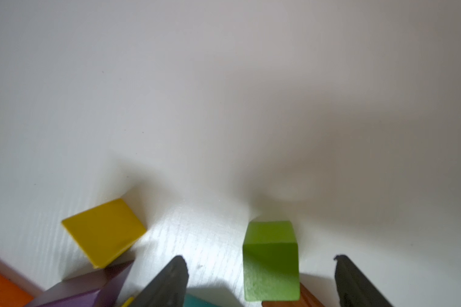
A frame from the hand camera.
> The green cube, left or right of the fingertips, and how much? (in millimeters) Use a full sentence.
Seen from the wrist camera, the green cube is offset from the fingertips by 7 millimetres to the right.
